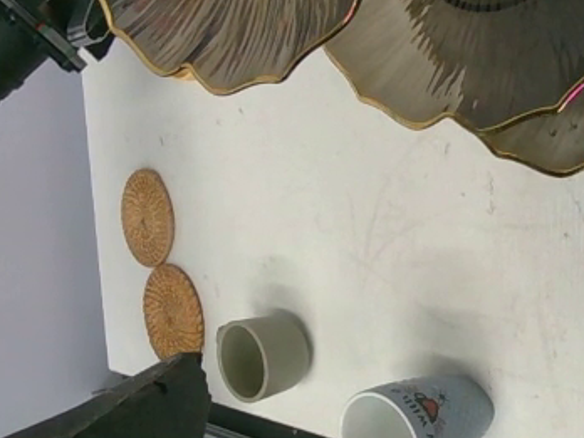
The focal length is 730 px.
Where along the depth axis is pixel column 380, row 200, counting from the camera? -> 52.8 centimeters
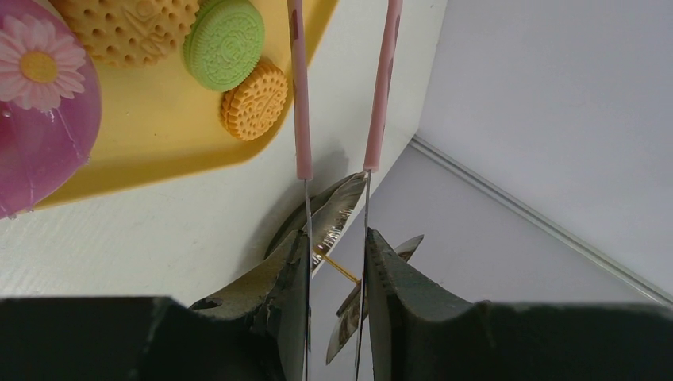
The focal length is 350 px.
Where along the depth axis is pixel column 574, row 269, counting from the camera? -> 88.3 centimeters
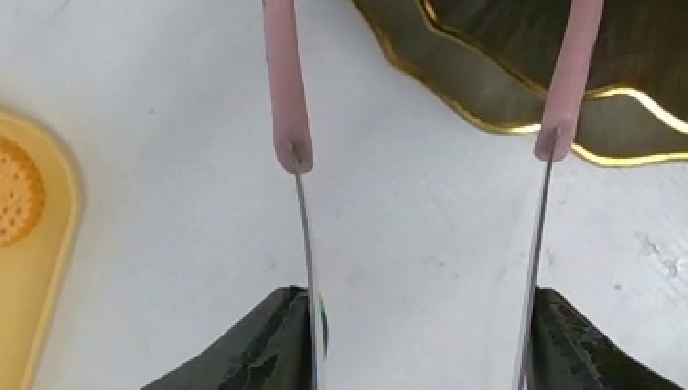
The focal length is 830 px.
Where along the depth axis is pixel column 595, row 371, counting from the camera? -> 9.8 centimeters
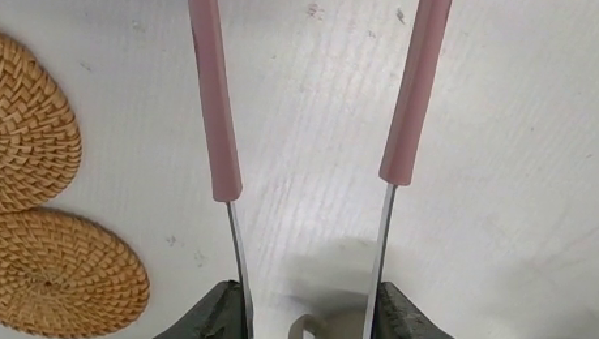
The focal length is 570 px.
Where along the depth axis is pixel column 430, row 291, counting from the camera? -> 34.2 centimeters
